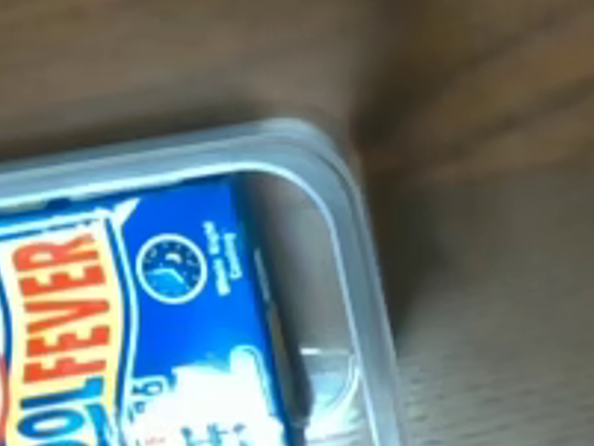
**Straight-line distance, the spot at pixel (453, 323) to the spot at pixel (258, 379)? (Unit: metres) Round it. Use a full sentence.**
From the spot at pixel (453, 323) to the spot at pixel (258, 379) it is 0.07 m.

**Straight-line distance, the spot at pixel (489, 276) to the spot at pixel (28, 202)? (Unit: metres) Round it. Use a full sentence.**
From the spot at pixel (489, 276) to the spot at pixel (28, 202) it is 0.15 m.

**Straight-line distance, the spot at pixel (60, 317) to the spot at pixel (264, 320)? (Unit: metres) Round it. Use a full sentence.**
From the spot at pixel (60, 317) to the spot at pixel (264, 320) it is 0.06 m.

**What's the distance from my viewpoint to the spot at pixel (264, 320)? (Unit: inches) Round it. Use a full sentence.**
Measured from the camera, the spot at pixel (264, 320) is 12 in away.

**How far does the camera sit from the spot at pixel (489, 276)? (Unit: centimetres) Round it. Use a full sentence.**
Looking through the camera, the spot at pixel (489, 276) is about 32 cm away.

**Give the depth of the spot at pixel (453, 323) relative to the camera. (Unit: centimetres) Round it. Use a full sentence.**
Measured from the camera, the spot at pixel (453, 323) is 33 cm away.

